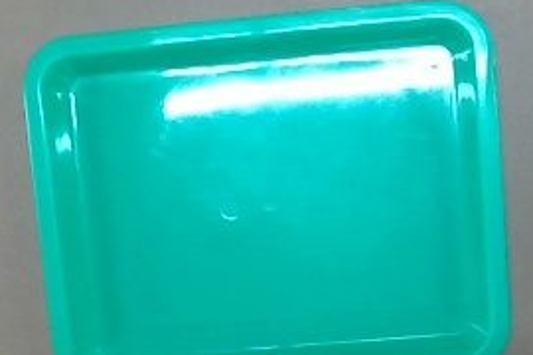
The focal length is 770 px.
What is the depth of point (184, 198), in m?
0.569
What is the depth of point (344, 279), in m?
0.569
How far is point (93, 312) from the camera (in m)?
0.576
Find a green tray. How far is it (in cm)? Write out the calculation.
Pixel: (269, 192)
Opposite edges: (40, 223), (500, 183)
Size in pixels = √((500 - 40)² + (223 - 183)²) = 462 px
True size ≈ 32.7 cm
Distance = focal length · true size / size in pixels = 770 · 32.7 / 462 = 54.5 cm
